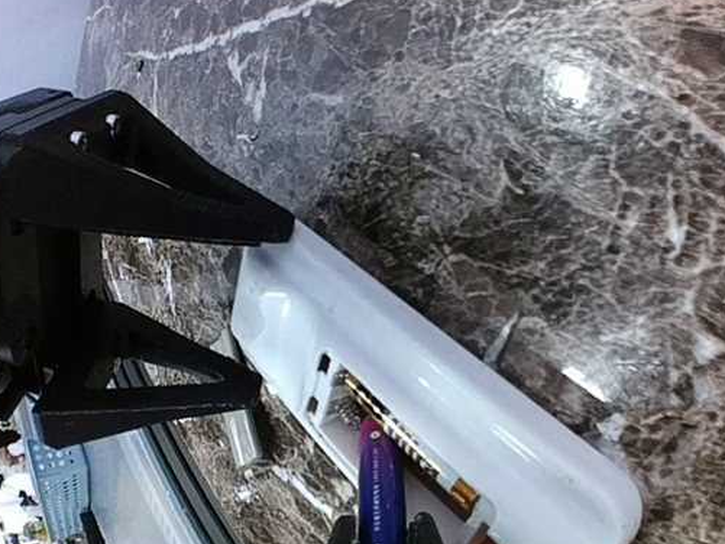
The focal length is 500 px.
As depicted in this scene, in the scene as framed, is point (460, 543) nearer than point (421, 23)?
Yes

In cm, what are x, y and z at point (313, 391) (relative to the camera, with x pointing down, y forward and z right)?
(3.0, 12.2, -1.2)

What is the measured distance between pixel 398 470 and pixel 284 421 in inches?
3.17

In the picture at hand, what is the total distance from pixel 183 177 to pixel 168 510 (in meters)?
0.258

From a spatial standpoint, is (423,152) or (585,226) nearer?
(585,226)

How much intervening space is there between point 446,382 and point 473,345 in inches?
0.67

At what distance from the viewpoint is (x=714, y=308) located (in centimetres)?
7.0

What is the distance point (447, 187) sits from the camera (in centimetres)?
11.3

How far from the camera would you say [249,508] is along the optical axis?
205mm

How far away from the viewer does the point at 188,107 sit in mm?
225

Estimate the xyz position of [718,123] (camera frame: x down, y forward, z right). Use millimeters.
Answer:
(-26, 67, 60)

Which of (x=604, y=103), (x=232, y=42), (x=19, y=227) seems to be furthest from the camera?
(x=232, y=42)

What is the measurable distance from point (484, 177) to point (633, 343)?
1.87 inches

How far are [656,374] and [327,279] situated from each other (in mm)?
78

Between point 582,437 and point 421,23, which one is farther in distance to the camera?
point 421,23

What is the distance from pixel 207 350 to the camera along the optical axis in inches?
6.70

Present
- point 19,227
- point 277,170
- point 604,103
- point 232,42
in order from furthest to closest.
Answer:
1. point 232,42
2. point 277,170
3. point 19,227
4. point 604,103

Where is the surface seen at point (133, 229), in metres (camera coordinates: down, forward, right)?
(-0.011, 0.115, -0.057)

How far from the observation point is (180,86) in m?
0.235

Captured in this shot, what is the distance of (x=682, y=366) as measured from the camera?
2.94 inches

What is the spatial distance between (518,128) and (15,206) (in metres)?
0.118

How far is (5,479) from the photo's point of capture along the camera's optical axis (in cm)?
266.6

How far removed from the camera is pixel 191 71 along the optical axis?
223mm
